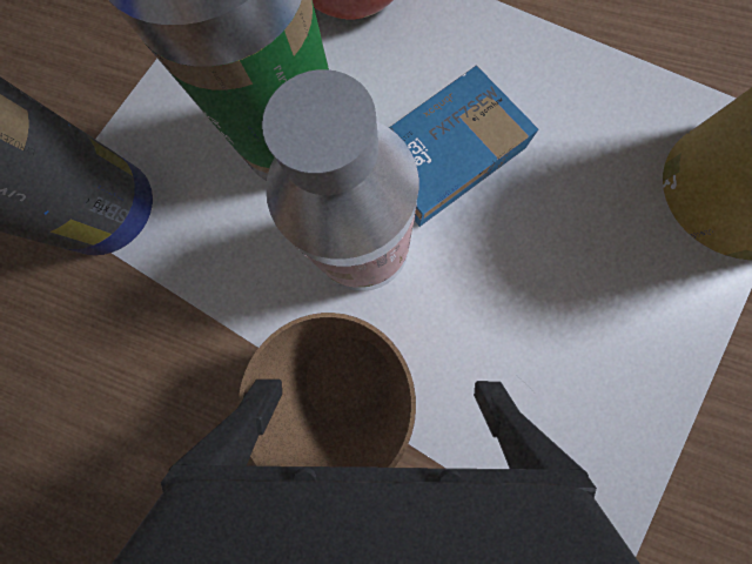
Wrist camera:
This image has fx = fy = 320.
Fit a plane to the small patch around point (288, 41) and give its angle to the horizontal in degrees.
90

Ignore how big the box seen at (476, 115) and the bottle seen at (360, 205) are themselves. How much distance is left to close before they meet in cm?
0.6

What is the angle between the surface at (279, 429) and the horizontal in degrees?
83

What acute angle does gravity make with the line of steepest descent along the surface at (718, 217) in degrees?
1

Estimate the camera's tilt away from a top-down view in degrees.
10

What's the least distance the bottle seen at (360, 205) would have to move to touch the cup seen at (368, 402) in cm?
1.8

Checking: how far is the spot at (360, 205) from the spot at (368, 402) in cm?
11.9

